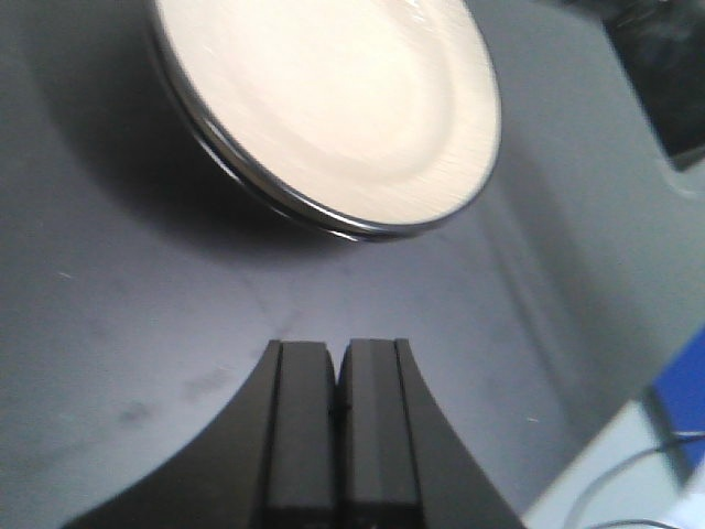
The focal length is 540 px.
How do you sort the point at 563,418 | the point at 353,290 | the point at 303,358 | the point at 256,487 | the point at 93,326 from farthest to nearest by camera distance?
the point at 563,418, the point at 353,290, the point at 93,326, the point at 303,358, the point at 256,487

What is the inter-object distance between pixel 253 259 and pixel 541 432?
0.789ft

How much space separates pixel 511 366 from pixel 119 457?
268mm

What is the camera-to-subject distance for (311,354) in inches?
4.34

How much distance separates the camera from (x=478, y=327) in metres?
0.390

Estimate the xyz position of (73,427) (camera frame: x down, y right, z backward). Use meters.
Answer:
(0.080, -0.114, -0.238)

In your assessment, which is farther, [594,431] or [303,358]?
[594,431]

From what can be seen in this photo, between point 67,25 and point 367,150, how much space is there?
179 mm

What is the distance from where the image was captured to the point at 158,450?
25.1 centimetres

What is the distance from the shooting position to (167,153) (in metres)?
0.306

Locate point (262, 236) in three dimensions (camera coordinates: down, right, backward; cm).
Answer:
(-0.2, -4.4, -32.2)

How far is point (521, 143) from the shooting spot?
1.599 feet

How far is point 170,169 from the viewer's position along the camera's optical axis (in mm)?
304

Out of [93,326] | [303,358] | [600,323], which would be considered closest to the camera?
[303,358]

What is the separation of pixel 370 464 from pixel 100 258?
0.222 meters

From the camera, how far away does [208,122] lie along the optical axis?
9.61 inches

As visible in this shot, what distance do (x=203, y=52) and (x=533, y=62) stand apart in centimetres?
38.2

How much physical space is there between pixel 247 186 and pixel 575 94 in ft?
1.470

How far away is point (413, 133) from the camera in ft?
1.134

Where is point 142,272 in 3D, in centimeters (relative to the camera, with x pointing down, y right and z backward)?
(1.6, -9.8, -27.7)

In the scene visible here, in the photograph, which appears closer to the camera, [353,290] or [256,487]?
[256,487]

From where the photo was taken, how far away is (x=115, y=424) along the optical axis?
247 millimetres

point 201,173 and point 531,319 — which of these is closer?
point 201,173
